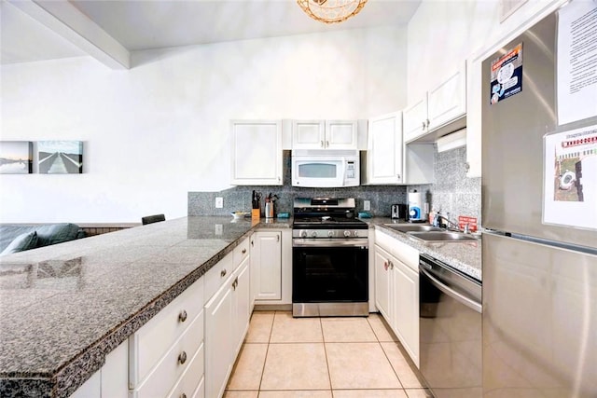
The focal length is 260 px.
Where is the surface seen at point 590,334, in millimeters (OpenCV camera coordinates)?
(676, 313, 598)

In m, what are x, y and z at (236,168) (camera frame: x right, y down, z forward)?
(-0.67, -0.33, 2.78)

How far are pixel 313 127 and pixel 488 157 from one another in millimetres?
2040

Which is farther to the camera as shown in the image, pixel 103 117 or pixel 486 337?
pixel 103 117

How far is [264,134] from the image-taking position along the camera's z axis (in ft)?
9.07

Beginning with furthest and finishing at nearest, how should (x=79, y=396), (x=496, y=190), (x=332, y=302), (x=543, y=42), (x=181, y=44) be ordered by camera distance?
(x=181, y=44) → (x=332, y=302) → (x=496, y=190) → (x=543, y=42) → (x=79, y=396)

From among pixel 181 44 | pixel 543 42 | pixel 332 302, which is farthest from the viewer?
pixel 181 44

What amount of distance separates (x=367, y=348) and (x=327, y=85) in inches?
109

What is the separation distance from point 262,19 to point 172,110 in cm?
148

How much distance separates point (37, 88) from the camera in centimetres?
318

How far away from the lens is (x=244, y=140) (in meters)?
2.76

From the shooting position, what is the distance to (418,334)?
5.22 feet

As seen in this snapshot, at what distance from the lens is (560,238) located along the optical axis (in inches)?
25.5

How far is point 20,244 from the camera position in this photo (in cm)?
225

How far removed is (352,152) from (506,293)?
2.13 m

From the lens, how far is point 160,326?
786 mm

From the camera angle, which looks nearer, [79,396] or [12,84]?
[79,396]

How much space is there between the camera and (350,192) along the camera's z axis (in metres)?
3.15

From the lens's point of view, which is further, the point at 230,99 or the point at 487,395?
the point at 230,99

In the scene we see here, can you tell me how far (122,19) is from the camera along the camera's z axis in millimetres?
2574

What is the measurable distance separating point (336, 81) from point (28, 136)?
382 centimetres

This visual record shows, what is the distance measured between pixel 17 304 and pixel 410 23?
3814mm

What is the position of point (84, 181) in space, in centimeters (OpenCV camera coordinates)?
(-263, -22, 318)
